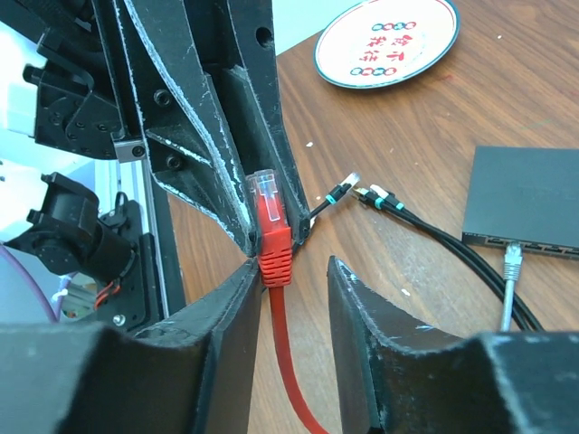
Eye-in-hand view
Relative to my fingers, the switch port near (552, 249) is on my right.
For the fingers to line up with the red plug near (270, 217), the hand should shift 8 mm left.
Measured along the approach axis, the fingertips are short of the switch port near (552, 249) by 93 mm.
